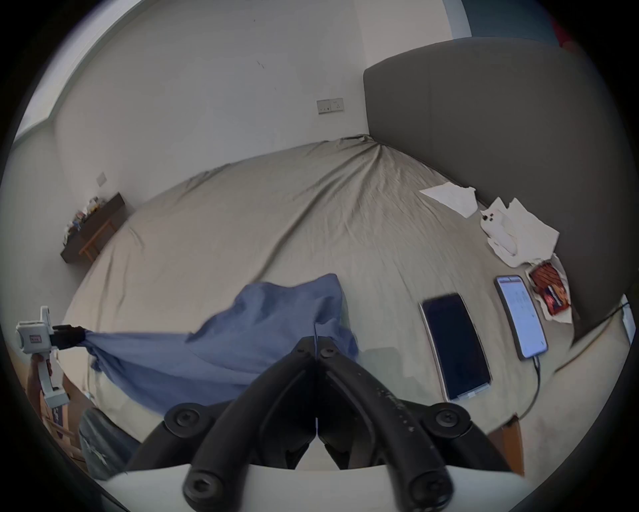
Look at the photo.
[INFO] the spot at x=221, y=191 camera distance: 75.2 centimetres.
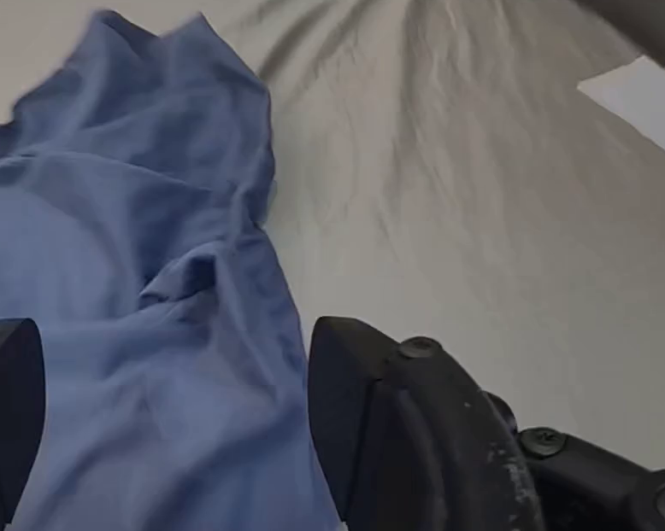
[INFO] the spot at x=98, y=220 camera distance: 23.3 centimetres.
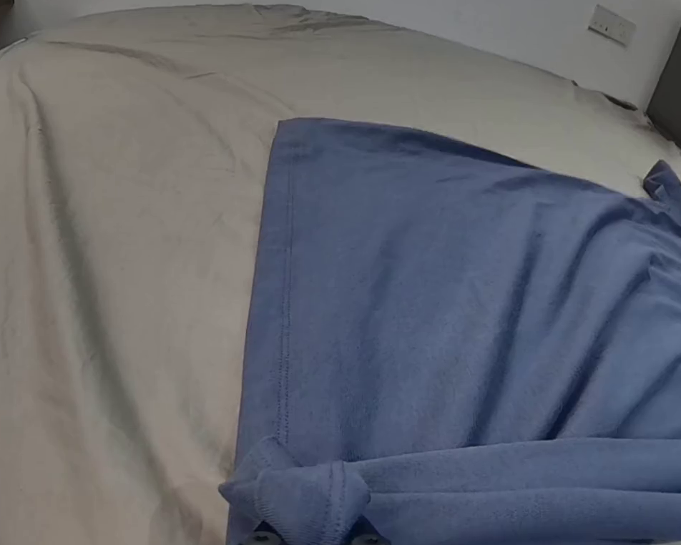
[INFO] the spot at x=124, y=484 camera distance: 12.1 centimetres.
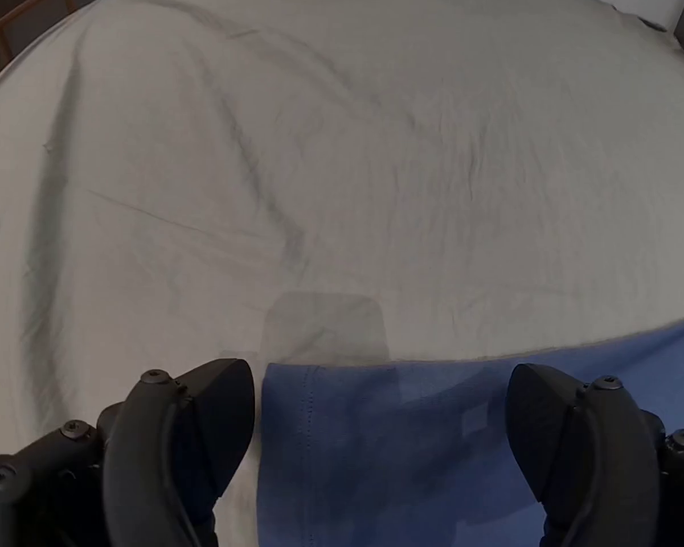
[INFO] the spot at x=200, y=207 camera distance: 16.0 centimetres.
